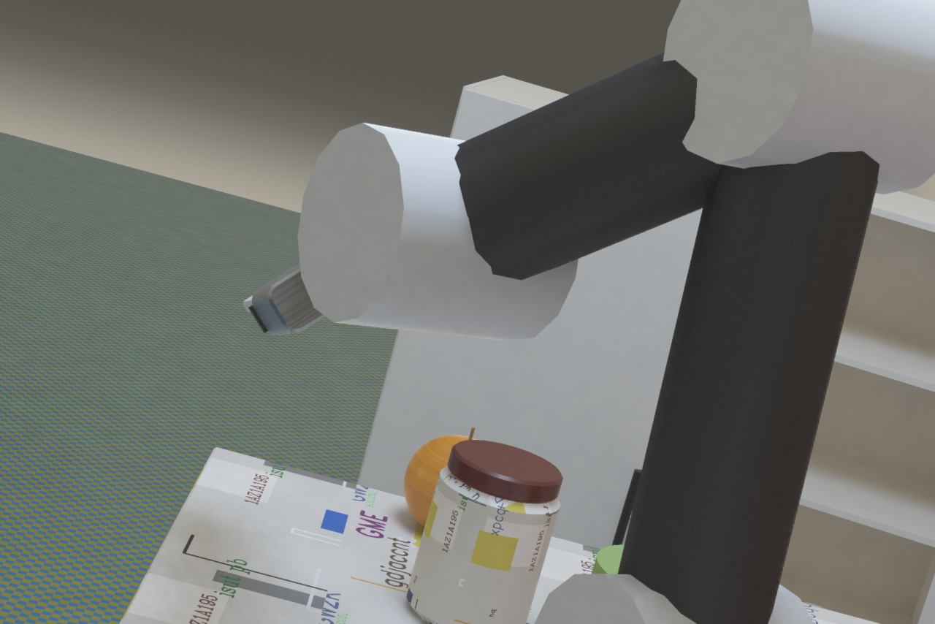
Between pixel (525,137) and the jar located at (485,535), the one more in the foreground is pixel (525,137).
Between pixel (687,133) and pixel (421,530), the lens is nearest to pixel (687,133).
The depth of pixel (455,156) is 90.9 cm.
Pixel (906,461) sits 244.1 cm from the camera.
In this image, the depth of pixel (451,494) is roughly 125.8 cm.
